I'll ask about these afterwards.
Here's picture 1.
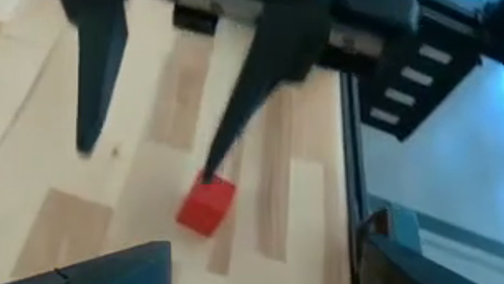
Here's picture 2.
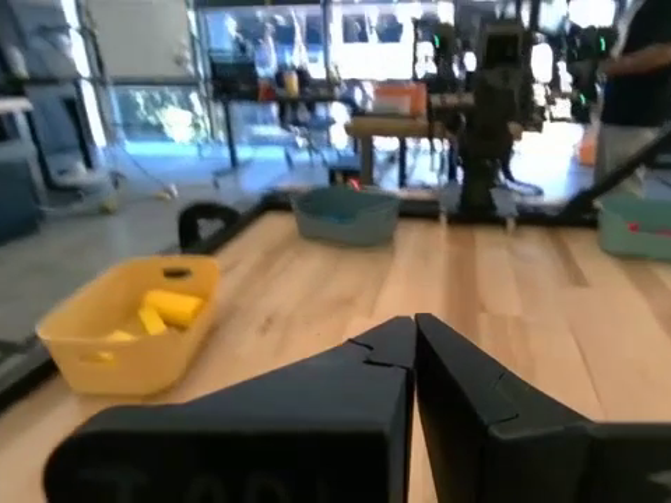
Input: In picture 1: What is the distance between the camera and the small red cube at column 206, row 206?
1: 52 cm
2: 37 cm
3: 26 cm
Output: 2
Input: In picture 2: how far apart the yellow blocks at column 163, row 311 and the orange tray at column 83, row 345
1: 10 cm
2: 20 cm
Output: 1
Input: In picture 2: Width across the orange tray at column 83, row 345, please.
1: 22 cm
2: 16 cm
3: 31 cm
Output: 2
